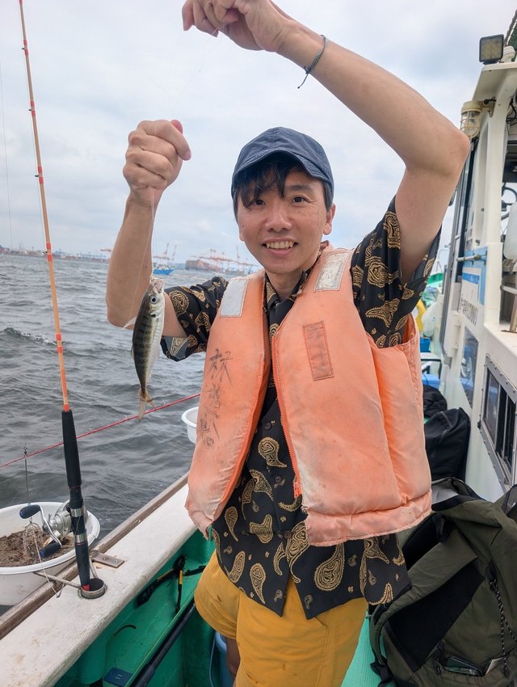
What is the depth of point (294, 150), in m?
0.79
